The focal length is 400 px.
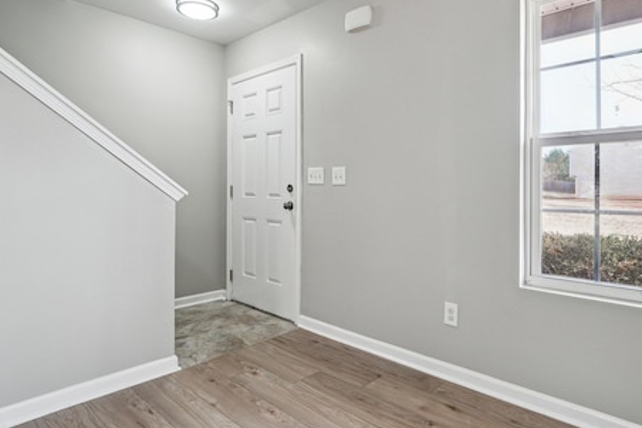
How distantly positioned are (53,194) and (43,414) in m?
1.01

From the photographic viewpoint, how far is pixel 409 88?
7.62 feet

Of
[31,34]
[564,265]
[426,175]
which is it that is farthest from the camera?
[31,34]

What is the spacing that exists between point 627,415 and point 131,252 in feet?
8.06

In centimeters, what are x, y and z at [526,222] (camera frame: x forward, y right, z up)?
(194, 102, -4)

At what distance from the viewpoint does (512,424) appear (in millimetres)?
1810

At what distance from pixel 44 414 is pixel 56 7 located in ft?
8.69

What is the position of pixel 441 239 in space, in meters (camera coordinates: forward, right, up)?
(2.23, 0.68, -0.14)

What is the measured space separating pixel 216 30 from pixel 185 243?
73.6 inches

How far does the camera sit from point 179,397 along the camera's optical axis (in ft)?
6.98

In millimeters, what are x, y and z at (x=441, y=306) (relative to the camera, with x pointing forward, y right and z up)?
(2255, 682, -515)

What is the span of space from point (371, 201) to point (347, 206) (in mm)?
217

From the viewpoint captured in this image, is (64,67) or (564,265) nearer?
(564,265)

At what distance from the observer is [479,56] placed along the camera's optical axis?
2008mm

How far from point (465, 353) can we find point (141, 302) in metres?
1.78

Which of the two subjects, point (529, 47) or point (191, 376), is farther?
point (191, 376)

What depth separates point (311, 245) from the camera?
9.92ft

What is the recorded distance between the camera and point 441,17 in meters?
2.15

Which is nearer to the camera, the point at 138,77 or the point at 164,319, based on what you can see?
the point at 164,319

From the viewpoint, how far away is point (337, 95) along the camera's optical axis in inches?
109

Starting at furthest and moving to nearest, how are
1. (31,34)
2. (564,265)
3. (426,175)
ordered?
(31,34)
(426,175)
(564,265)

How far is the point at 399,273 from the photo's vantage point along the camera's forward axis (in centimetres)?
245

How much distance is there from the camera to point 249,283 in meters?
3.62
